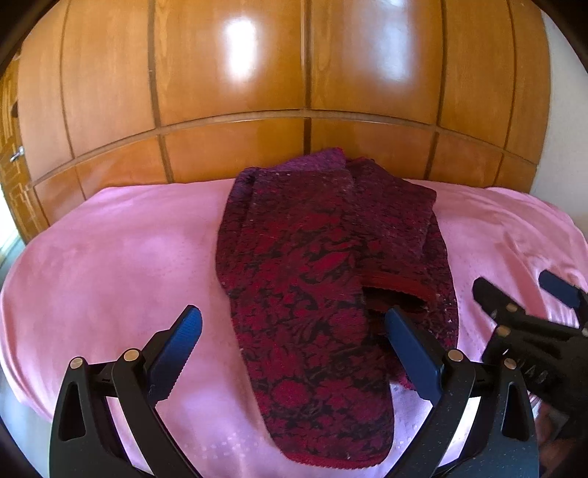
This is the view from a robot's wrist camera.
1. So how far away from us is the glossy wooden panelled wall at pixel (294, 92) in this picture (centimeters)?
Approximately 44 cm.
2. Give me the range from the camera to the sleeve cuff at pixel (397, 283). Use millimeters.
Around 136 mm.
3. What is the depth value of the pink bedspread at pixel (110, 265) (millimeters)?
Approximately 280 mm.
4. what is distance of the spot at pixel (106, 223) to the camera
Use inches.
The depth is 15 in.
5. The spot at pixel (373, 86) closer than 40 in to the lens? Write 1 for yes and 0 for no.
1
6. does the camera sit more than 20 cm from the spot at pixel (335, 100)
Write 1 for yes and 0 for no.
1
